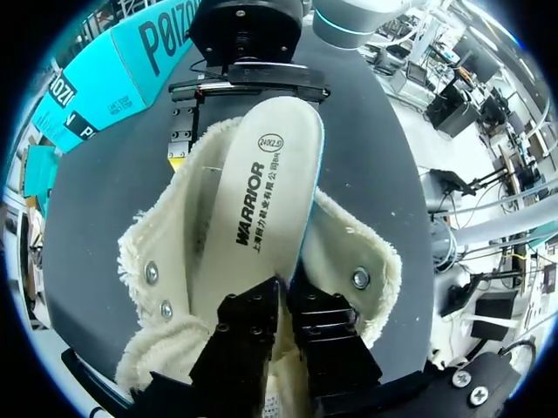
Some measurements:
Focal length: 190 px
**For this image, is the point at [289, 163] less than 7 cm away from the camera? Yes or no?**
No.

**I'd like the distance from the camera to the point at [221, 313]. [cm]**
7.1 cm.

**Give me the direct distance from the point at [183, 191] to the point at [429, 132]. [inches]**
86.1 in.

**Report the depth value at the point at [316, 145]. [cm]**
10.1 cm.

